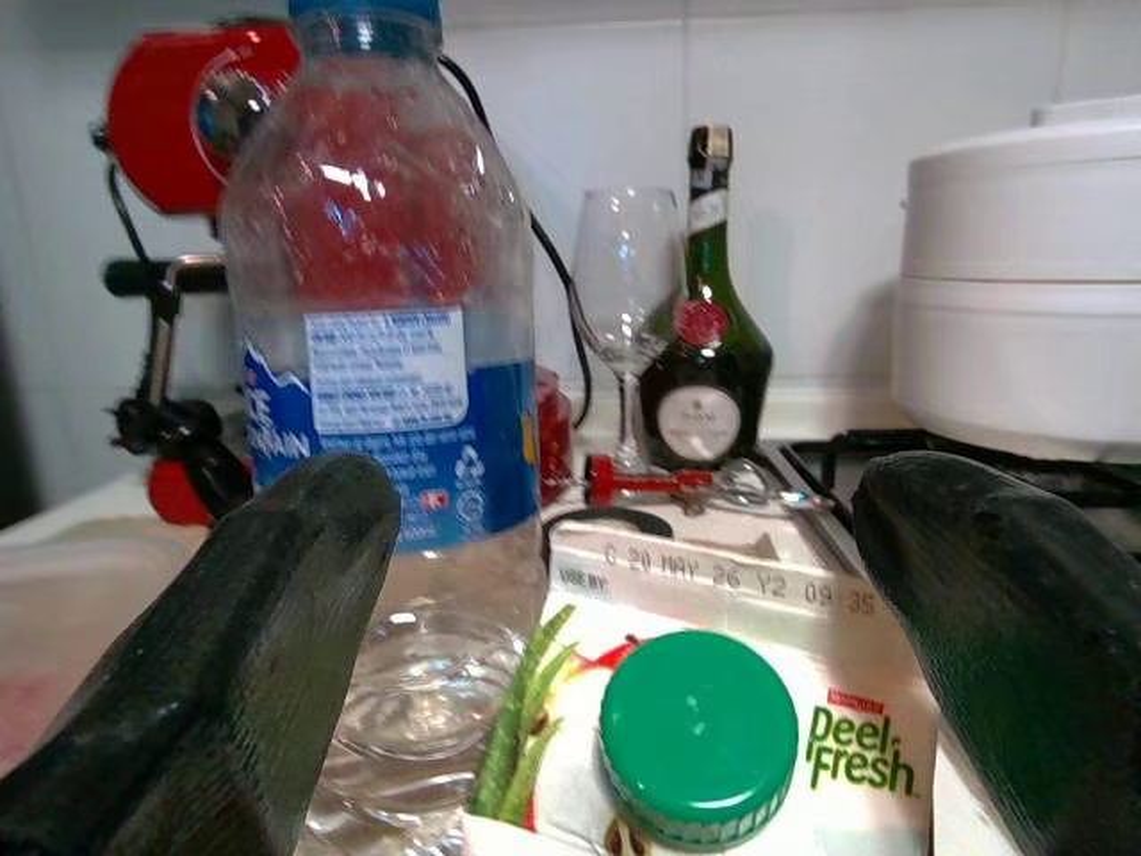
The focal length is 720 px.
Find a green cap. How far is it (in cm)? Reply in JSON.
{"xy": [699, 714], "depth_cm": 10.1}
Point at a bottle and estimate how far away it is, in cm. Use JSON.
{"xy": [375, 223], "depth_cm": 12.6}
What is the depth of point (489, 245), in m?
0.14
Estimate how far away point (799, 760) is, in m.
0.10
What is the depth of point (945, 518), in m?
0.08
